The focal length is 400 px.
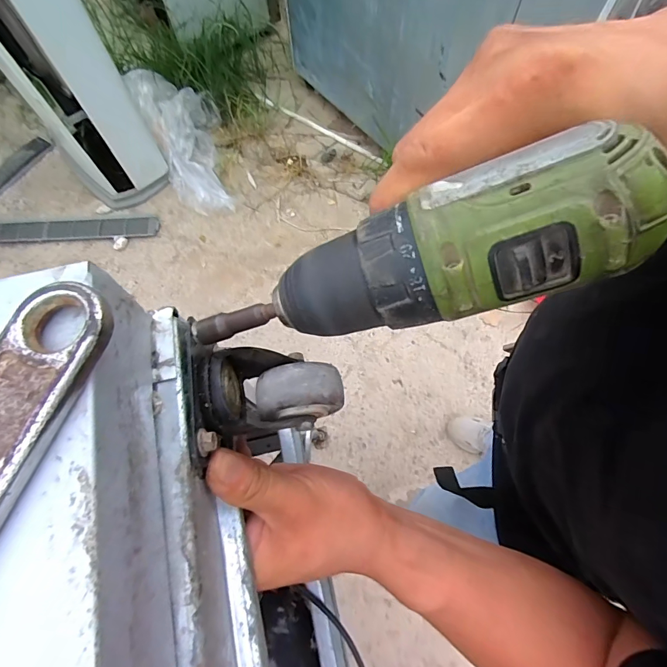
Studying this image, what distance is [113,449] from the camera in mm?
133

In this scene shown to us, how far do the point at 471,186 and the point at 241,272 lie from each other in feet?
4.707

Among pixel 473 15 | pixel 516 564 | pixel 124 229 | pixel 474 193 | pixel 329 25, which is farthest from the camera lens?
pixel 124 229

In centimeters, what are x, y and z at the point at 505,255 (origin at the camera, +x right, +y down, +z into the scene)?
(5.5, -2.5, 13.0)

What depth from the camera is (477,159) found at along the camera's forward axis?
0.152 metres

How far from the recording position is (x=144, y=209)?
1581 mm

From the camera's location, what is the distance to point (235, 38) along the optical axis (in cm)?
154.7

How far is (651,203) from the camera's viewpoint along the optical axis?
118 millimetres

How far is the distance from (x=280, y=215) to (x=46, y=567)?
1.562 meters

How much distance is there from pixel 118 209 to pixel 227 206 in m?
0.434

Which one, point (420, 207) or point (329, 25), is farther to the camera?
point (329, 25)

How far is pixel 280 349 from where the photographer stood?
1.418 metres

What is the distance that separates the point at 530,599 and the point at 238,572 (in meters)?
0.211

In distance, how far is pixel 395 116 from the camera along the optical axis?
134.4 centimetres

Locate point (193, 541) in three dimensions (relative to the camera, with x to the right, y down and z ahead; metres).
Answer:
(-0.055, 0.082, 0.158)

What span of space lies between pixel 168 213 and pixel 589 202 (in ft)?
5.500

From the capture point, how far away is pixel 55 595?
0.106 metres

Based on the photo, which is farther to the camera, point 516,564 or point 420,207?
point 516,564

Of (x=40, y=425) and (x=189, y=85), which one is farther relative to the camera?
(x=189, y=85)

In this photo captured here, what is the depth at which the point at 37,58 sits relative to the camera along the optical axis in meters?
1.167

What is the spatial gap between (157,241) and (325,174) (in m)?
0.705

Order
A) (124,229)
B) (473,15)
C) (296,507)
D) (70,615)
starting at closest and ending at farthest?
1. (70,615)
2. (296,507)
3. (473,15)
4. (124,229)

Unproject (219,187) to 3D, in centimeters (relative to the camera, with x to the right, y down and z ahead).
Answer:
(-45.3, -58.2, 159.9)
